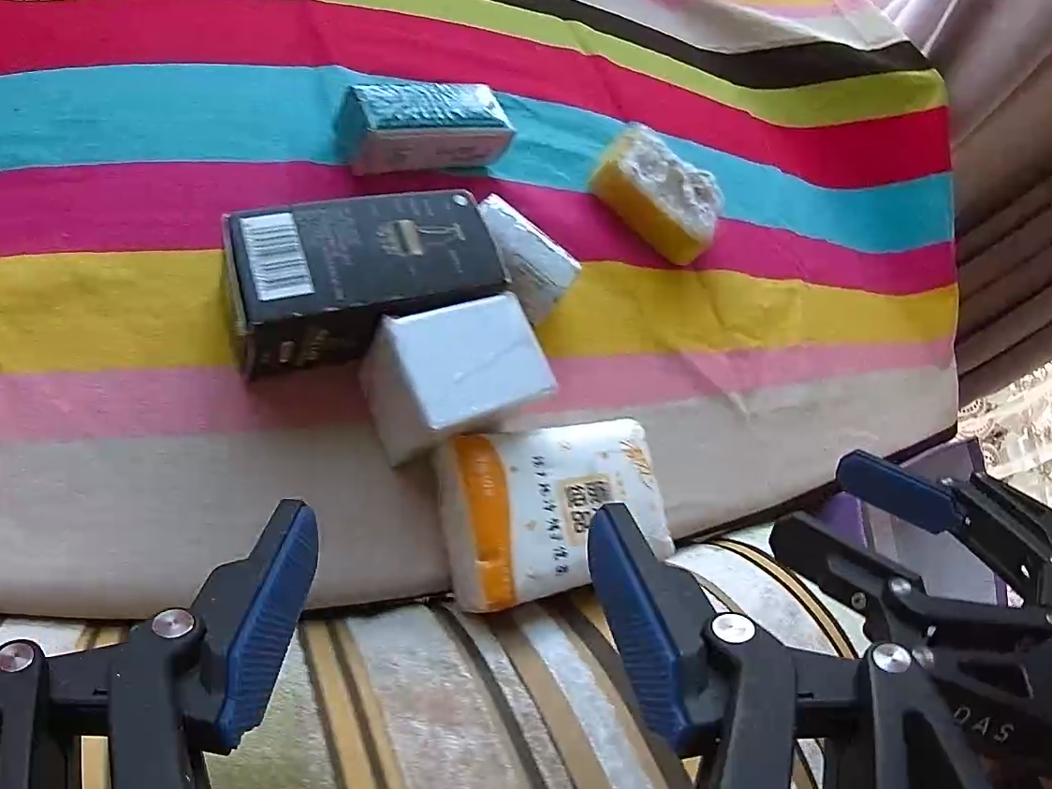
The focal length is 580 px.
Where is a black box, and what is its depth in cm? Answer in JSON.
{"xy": [311, 273], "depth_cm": 15.4}
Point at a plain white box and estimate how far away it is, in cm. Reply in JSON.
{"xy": [446, 370], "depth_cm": 15.6}
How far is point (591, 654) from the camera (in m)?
0.153
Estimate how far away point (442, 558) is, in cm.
17.7
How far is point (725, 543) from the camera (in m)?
0.222
